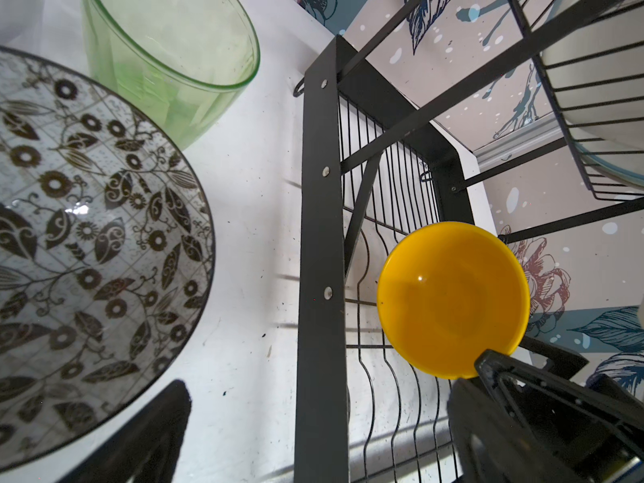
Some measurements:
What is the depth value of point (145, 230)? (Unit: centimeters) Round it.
13 cm
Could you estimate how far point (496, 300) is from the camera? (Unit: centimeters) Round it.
20 cm
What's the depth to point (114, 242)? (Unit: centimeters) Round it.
13 cm
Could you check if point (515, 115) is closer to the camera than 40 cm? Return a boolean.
false
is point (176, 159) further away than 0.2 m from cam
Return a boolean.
false
